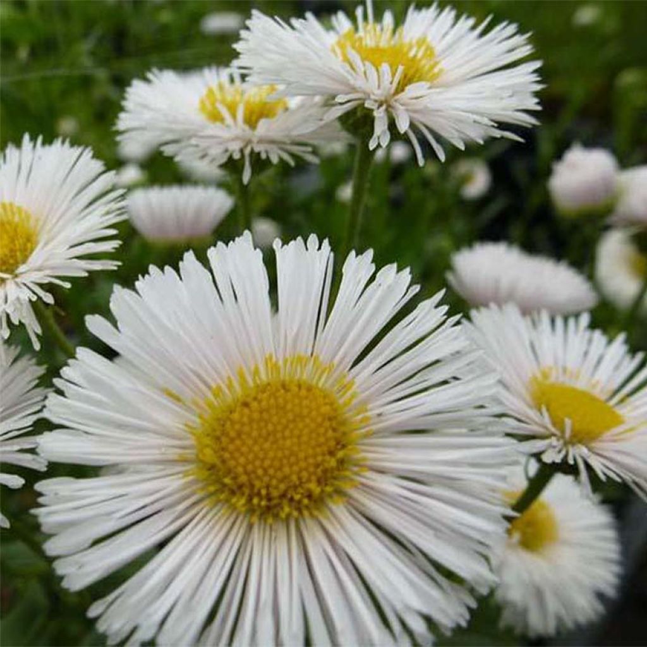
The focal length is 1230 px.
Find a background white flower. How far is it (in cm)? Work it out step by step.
Position in the image: (400, 72)
Endpoints: (234, 46), (534, 90)
Apparent span = √((534 − 234)² + (90 − 46)²) = 303 px
True span ≈ 3.3 cm
Distance from the camera = focal length × true span / apparent span = 1230 × 3.3 / 303 = 13.4 cm
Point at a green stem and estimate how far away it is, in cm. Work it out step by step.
Position in the image: (357, 195)
Endpoints: (343, 261), (366, 137)
Apparent span = √((366 − 343)² + (261 − 137)²) = 126 px
True span ≈ 1.5 cm
Distance from the camera = focal length × true span / apparent span = 1230 × 1.5 / 126 = 14.6 cm
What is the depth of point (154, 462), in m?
0.121
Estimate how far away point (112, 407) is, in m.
0.117
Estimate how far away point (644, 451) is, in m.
0.128
